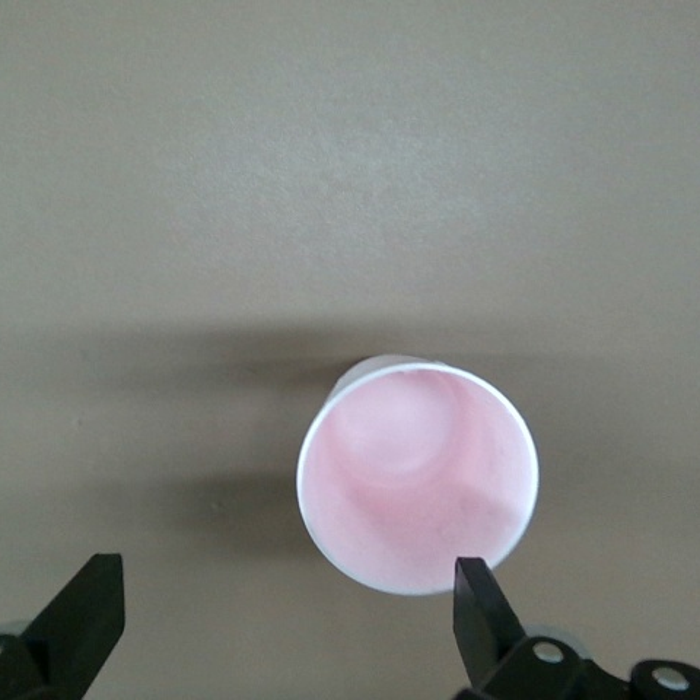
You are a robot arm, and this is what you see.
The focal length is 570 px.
Lateral shift needed to align the end effector with the pink cup at [417, 474] in inches?
=> right by 2.0 in
Project the fingertip-to-pink cup at [417, 474] vector onto the approach axis: how long is it in inches?
=> about 3.2 in
